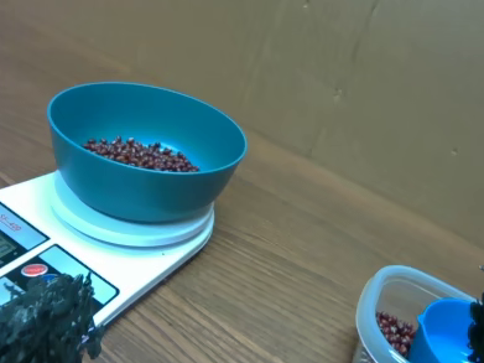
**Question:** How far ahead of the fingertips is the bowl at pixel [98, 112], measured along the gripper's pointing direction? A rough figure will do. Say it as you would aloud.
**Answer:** thirty centimetres

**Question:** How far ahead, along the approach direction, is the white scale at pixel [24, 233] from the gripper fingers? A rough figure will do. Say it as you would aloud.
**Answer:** seventeen centimetres

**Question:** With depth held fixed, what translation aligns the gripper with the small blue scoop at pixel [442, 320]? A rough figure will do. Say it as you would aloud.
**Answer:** right: twelve centimetres; down: seventeen centimetres

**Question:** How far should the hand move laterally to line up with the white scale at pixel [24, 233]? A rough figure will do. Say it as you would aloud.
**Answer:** left: twenty centimetres

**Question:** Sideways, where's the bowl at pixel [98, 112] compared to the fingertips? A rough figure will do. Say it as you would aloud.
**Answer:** left: nineteen centimetres

